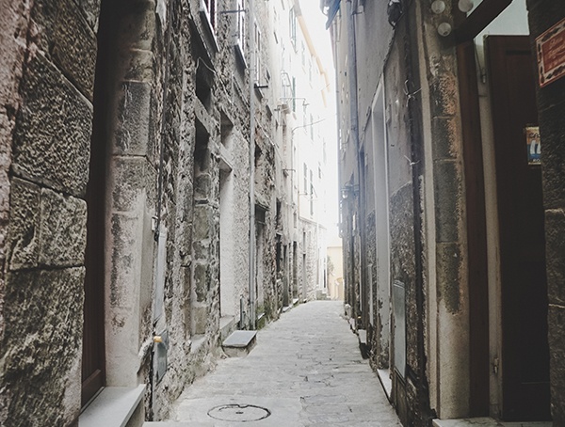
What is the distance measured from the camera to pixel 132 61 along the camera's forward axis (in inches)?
107

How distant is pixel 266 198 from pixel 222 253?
142 inches

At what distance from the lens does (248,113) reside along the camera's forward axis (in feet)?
28.4

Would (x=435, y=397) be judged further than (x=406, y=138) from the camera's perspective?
No

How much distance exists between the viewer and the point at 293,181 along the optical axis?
16078 mm

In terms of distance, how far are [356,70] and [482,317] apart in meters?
5.55

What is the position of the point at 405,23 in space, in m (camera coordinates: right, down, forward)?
(0.84, -1.30, 3.29)

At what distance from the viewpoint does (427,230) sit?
2.88m

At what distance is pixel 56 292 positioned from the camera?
1.36 m

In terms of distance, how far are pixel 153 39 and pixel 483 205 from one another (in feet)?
7.06

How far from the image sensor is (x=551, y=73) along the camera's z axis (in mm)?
1604

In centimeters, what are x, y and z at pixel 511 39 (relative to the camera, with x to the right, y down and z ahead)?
(140, -106, 296)

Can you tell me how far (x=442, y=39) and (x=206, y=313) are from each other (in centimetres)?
387

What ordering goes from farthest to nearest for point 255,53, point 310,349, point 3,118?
point 255,53, point 310,349, point 3,118

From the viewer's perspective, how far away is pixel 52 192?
133 cm

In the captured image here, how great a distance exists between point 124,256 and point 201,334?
3045 millimetres

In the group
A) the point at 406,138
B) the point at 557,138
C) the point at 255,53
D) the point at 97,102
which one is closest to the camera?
the point at 557,138

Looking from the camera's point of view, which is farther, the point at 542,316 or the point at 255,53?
the point at 255,53

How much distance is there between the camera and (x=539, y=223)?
2.82 meters

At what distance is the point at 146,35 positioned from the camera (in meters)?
2.74

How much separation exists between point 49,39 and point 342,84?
12422 millimetres

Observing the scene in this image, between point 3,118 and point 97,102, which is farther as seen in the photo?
point 97,102

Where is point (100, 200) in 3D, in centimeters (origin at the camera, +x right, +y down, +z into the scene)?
(-99, -7, 262)
